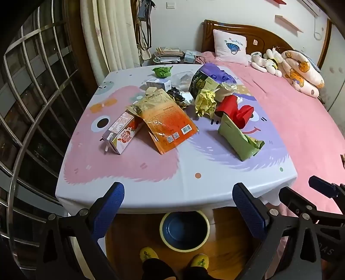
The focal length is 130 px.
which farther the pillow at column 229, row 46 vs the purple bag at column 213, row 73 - The pillow
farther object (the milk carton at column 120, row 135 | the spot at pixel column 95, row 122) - The spot at pixel column 95, row 122
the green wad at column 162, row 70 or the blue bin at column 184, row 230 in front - The green wad
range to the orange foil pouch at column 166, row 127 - 29.6 centimetres
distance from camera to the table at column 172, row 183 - 25.8 centimetres
